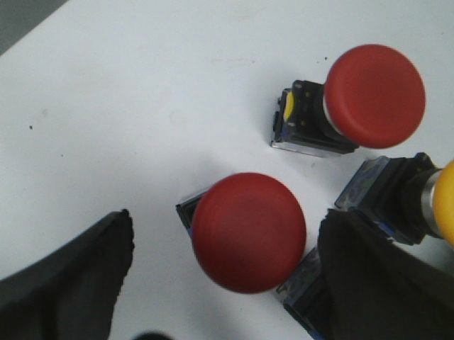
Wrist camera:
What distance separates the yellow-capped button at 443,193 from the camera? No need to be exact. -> 13 cm or so.
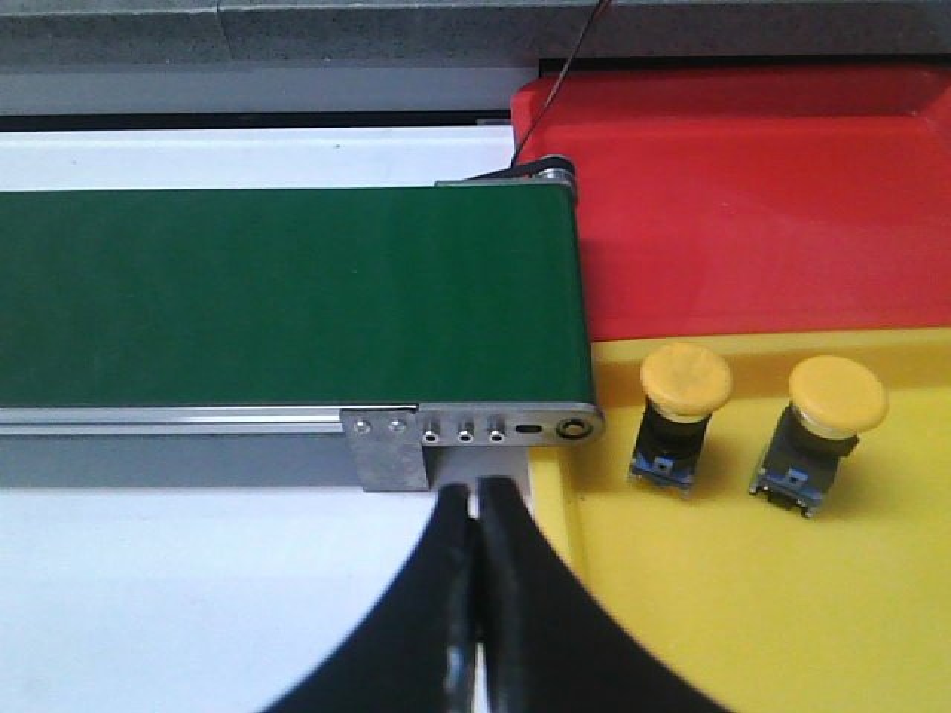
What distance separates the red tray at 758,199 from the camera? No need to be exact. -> 50 cm or so.
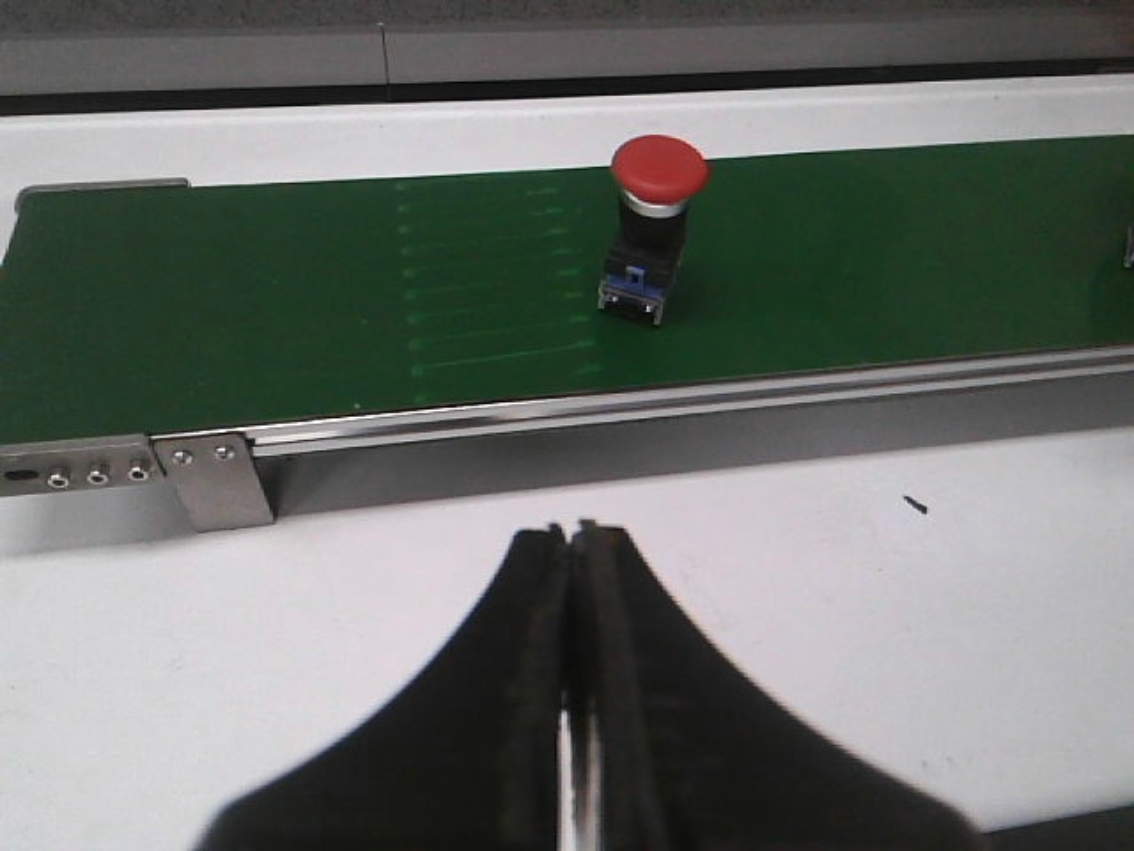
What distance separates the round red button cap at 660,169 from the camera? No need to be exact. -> 34 cm or so.
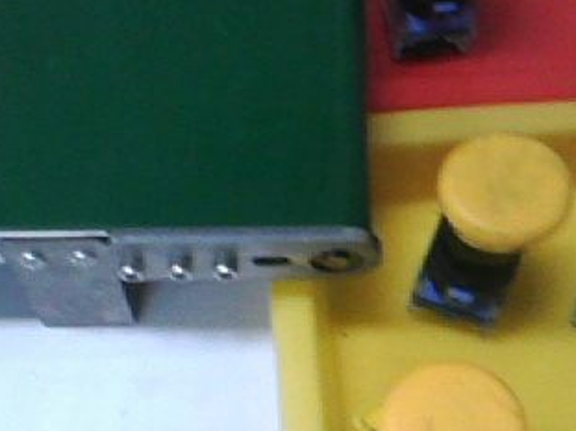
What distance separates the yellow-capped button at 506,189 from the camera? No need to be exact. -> 26 cm or so.
